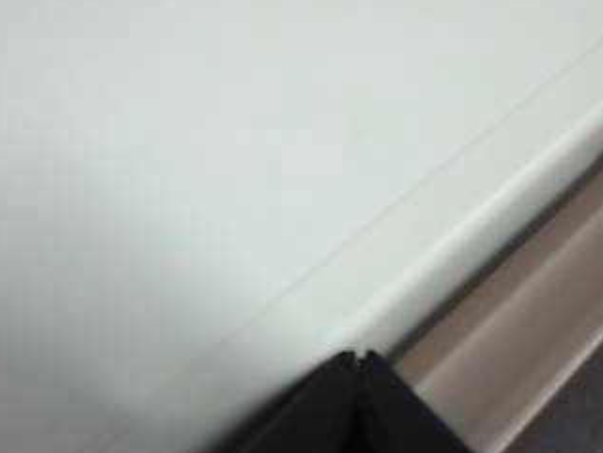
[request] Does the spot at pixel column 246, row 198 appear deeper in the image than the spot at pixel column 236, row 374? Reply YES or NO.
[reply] YES.
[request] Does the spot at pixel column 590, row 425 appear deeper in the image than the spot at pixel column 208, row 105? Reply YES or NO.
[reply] YES.
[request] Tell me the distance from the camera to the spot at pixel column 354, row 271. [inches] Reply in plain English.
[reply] Depth: 5.6 in.
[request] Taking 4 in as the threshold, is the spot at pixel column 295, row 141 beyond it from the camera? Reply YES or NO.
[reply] YES.
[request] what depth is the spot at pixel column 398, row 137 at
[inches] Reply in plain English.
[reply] About 6.3 in.
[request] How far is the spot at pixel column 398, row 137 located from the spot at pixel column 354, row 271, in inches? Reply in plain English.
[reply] They're about 1.3 in apart.
